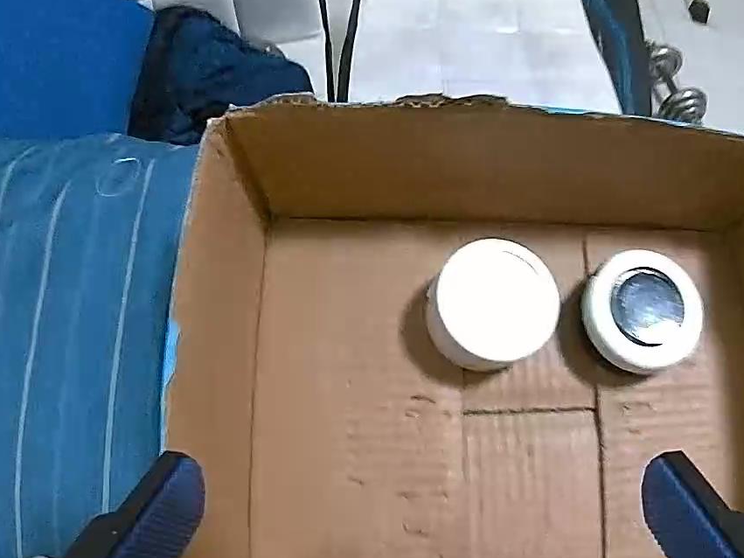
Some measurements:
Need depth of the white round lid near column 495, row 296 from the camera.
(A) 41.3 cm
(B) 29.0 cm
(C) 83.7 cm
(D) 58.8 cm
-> (B)
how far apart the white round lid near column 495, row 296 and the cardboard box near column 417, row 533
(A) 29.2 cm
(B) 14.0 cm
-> (B)
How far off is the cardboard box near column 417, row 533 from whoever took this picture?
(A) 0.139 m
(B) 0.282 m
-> (B)
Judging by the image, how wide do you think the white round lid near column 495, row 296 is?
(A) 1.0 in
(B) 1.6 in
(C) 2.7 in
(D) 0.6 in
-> (C)
